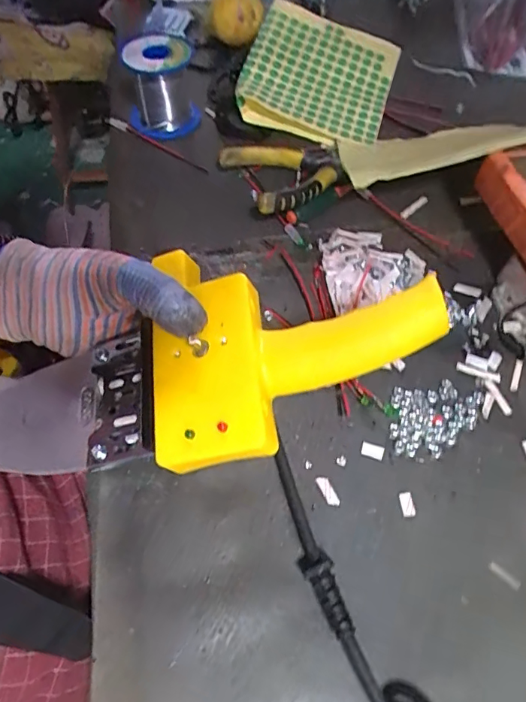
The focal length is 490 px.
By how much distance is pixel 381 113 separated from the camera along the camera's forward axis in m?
0.47

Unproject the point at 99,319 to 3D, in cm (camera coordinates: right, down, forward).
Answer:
(-10.0, -2.0, 29.9)

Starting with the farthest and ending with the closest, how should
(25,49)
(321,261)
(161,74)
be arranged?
(25,49) > (161,74) > (321,261)

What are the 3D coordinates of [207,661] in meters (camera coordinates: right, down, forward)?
(-0.029, 0.161, 0.253)

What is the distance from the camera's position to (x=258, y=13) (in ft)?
1.57

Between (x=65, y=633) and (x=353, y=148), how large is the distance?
0.45 m

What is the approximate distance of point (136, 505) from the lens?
29.2 cm

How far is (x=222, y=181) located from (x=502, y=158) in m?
0.23

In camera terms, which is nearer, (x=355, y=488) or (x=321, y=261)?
(x=355, y=488)

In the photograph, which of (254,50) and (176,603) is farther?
(254,50)

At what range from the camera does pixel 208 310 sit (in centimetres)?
26.4

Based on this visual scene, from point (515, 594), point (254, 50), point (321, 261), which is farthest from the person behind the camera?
point (254, 50)

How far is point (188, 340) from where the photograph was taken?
0.26 metres

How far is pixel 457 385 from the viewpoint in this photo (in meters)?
0.34

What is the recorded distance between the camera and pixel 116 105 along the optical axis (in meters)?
0.49

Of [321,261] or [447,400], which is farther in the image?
[321,261]

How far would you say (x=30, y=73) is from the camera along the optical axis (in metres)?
1.11

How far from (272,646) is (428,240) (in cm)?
31.8

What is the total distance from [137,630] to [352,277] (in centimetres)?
26.8

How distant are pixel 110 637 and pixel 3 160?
1.74 m

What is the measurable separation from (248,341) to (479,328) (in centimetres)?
19.9

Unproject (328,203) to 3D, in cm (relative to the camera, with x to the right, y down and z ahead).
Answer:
(5.6, -12.7, 41.9)

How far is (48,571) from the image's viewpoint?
33.2cm
